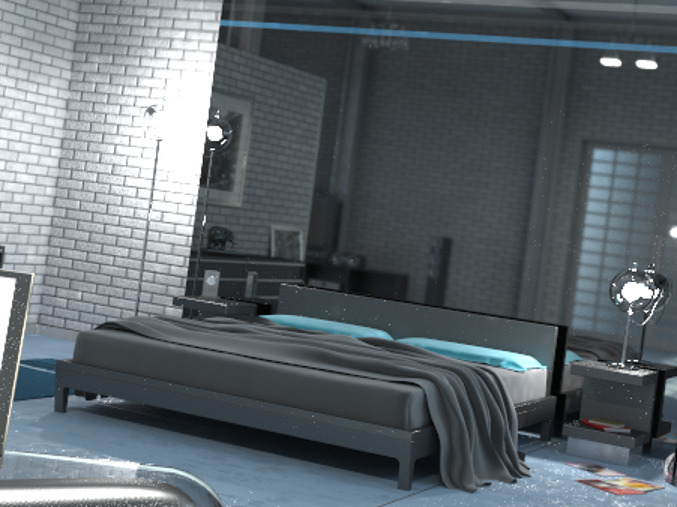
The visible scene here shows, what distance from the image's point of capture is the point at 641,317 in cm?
774

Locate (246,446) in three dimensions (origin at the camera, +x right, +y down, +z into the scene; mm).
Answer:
(-437, 917, 6381)

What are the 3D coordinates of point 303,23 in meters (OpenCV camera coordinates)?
(-0.23, -1.52, 8.72)

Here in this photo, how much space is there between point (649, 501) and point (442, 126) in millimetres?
2879

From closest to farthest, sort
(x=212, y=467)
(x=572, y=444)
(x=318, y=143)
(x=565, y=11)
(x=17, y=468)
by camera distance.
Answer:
(x=17, y=468) < (x=212, y=467) < (x=572, y=444) < (x=565, y=11) < (x=318, y=143)

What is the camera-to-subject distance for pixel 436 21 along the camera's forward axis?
833 cm

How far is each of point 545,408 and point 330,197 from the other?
1.99 meters

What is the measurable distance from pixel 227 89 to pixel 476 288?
87.2 inches

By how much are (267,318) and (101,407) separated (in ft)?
4.68

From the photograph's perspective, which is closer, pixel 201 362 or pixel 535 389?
pixel 201 362

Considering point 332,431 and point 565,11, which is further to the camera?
point 565,11

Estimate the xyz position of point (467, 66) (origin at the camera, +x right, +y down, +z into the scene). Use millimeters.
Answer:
(800, -1160, 8232)

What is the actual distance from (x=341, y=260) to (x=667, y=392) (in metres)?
2.19

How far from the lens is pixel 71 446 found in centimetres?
582

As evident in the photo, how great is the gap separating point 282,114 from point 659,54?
8.11ft

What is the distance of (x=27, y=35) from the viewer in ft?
30.1

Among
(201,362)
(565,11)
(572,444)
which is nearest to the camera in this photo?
(201,362)

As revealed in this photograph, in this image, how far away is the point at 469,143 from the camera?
821cm

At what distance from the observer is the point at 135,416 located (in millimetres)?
6802

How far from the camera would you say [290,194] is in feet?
28.6

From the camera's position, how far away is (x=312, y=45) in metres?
8.68

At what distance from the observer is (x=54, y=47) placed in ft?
31.1

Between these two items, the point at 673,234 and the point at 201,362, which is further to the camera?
the point at 673,234
